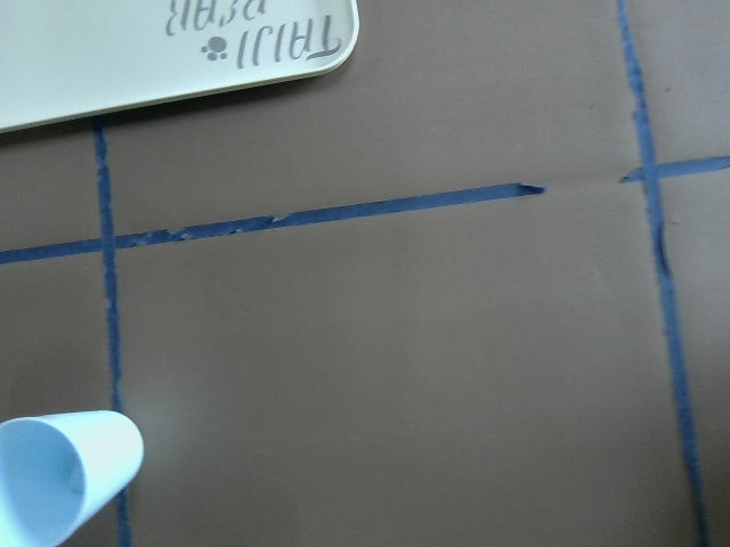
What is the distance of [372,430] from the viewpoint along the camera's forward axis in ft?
1.22

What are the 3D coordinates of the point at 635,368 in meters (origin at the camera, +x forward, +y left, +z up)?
(0.362, -0.185, -0.067)

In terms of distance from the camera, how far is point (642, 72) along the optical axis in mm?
377

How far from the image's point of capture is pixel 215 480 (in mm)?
375

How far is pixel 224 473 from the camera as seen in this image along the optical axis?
1.230ft

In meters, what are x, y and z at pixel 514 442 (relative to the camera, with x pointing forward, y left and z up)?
(0.363, -0.102, -0.118)

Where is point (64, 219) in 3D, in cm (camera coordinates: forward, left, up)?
(39.8, 22.8, 4.0)

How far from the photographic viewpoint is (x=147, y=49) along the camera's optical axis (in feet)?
1.32

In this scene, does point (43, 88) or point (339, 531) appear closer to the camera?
point (339, 531)

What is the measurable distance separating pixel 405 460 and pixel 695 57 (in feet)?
1.16

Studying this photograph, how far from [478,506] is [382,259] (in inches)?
7.21

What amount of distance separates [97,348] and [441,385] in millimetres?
253

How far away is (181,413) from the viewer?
381 mm

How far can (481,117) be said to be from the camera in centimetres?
38.2

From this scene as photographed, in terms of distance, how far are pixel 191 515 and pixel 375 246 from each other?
0.762 feet

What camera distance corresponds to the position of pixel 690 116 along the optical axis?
0.37 meters

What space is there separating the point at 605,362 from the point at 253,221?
0.879ft

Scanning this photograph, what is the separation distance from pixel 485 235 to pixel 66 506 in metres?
0.34

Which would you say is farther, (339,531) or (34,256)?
(34,256)

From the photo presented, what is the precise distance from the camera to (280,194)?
15.27 inches
